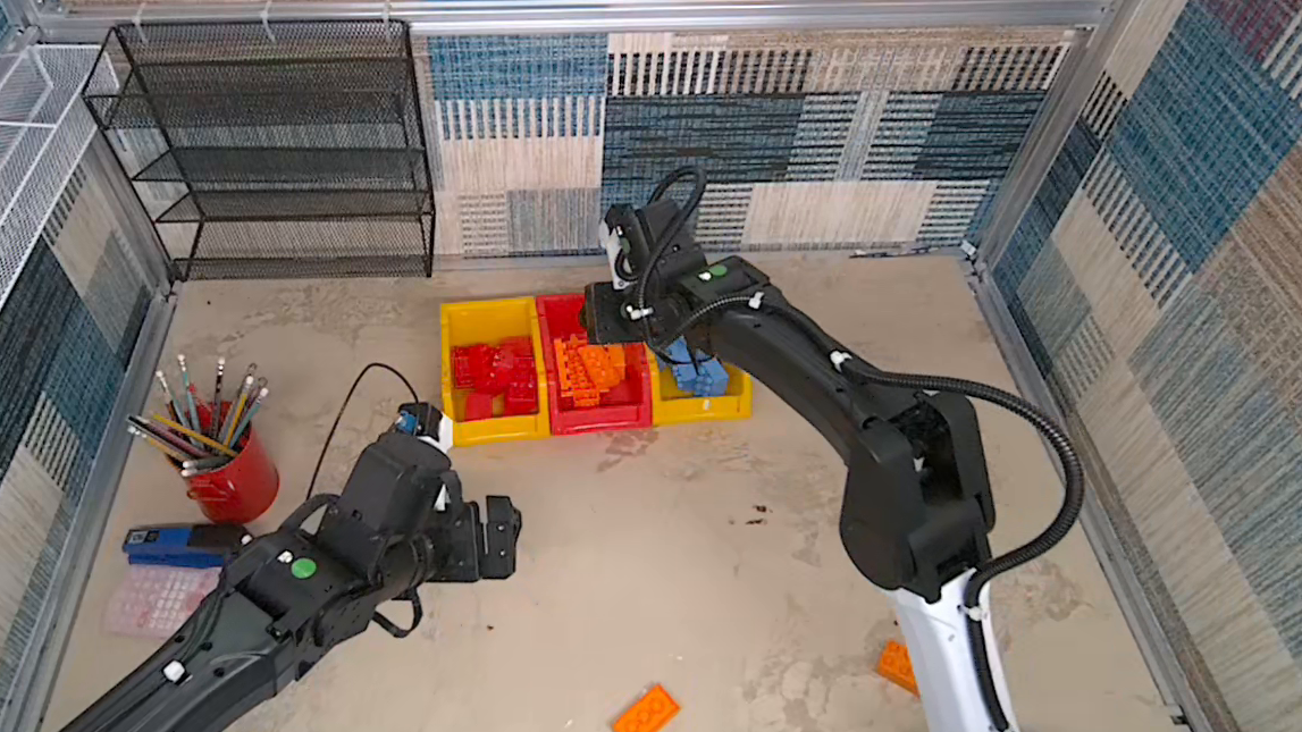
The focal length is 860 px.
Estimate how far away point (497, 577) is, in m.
0.708
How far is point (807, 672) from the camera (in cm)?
86.7
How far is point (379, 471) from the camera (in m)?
0.586
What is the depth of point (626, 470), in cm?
102.3
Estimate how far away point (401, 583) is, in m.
0.632
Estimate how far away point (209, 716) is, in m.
0.485
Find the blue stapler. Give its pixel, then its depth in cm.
(160, 546), 92.4 cm
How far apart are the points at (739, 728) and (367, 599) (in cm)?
45.8
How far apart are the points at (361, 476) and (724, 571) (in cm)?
50.0
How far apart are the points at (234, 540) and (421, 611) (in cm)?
30.7
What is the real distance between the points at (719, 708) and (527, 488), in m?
0.314
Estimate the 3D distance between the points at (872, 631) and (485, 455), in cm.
46.5
